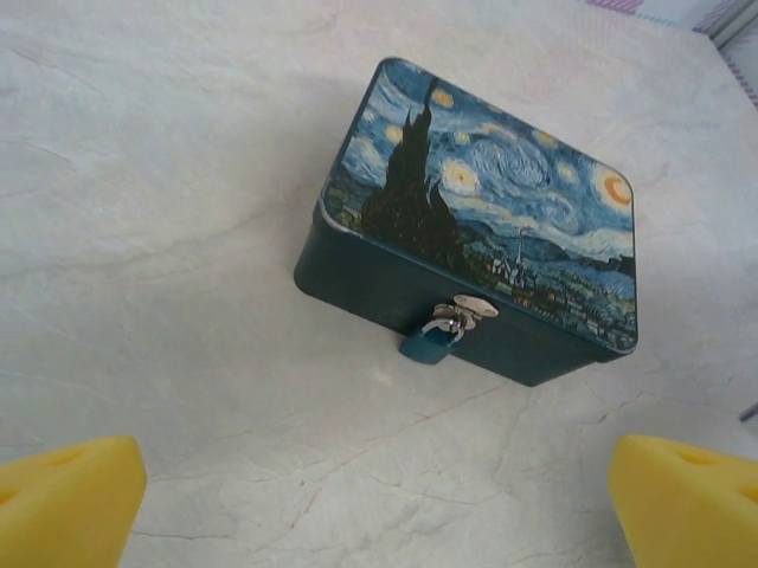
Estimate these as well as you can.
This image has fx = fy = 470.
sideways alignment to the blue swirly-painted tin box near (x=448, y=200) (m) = right by 0.04
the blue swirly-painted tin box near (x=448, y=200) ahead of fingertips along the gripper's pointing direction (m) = 0.16
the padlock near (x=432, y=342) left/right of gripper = right
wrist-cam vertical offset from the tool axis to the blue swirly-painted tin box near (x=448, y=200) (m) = up by 0.01
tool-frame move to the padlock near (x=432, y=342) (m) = right by 0.03, down by 0.07, forward by 0.14
